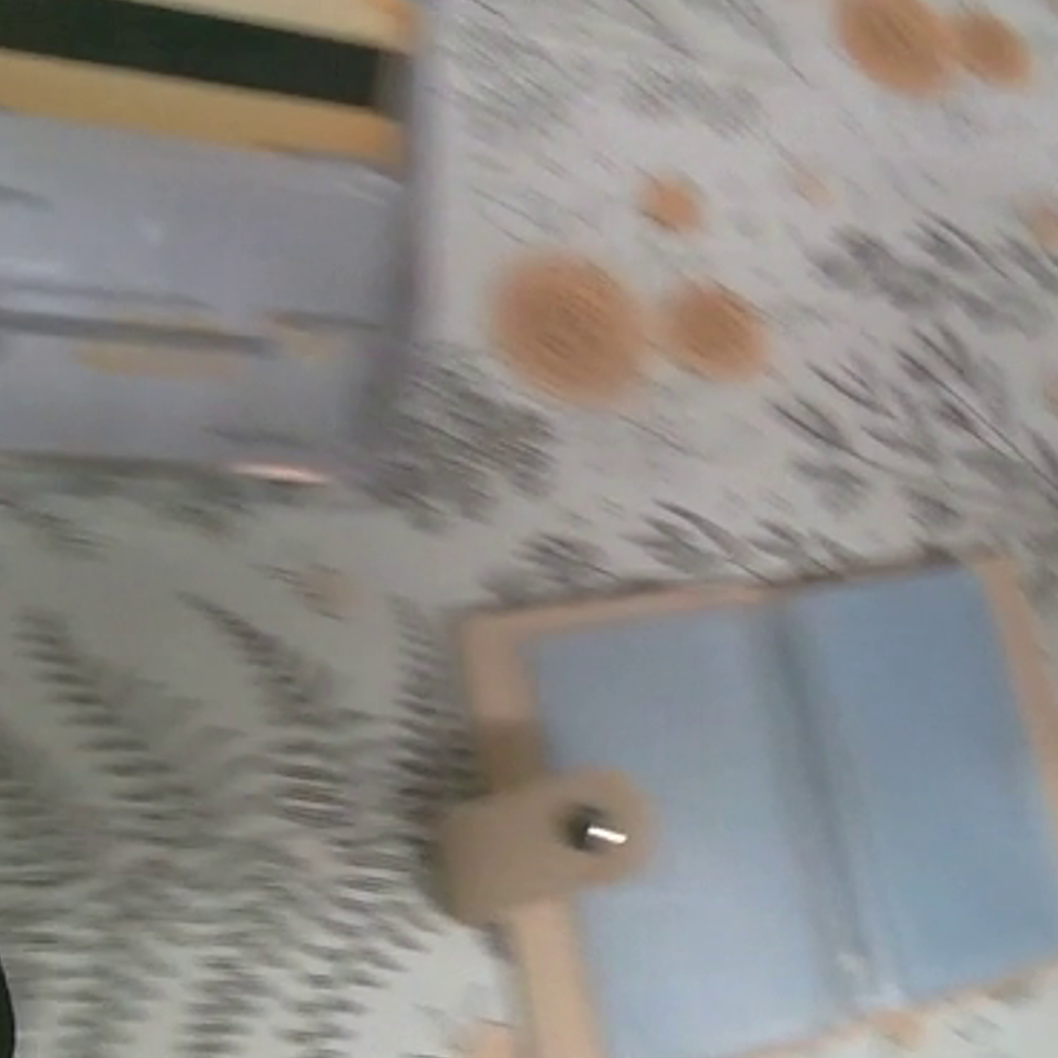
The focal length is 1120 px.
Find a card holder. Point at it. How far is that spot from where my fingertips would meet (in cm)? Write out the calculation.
Where the fingertips would meet: at (547, 975), depth ≈ 9.4 cm
Card holder: at (832, 764), depth ≈ 26.7 cm
Ahead = object depth - fingertip depth = 26.7 - 9.4 = 17.3 cm
Right of the fingertips ≈ 7.2 cm
Down from the fingertips ≈ 1.3 cm
Straight-line distance = √(ahead² + right² + down²) = √(17.3² + 7.2² + 1.3²) = 18.8 cm
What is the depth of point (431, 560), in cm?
24.7
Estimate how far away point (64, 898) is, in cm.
20.2
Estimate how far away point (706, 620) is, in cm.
26.7
